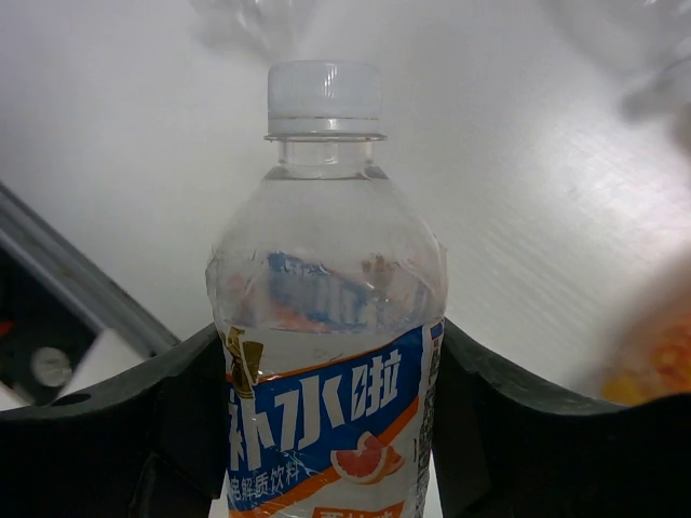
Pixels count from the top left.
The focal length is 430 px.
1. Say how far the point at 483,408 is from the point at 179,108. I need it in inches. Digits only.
11.0
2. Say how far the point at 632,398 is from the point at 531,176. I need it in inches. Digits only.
5.5
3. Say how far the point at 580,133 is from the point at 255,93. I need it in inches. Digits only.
7.7
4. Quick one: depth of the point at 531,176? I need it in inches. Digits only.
9.6
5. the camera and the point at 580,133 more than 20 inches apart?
Nope
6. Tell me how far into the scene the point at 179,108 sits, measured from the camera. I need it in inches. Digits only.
11.2
